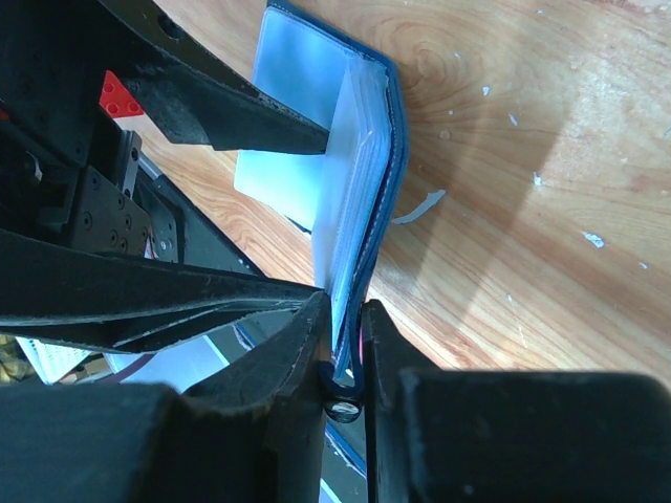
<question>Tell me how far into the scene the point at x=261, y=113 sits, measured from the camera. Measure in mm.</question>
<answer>181 millimeters</answer>
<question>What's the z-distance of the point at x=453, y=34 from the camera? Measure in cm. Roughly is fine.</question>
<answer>15 centimeters</answer>
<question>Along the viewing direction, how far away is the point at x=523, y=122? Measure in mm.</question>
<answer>143 millimeters</answer>
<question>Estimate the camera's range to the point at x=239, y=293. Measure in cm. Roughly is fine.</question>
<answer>16 centimeters</answer>
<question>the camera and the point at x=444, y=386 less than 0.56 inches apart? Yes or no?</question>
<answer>No</answer>
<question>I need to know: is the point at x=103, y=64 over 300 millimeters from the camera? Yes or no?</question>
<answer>No</answer>
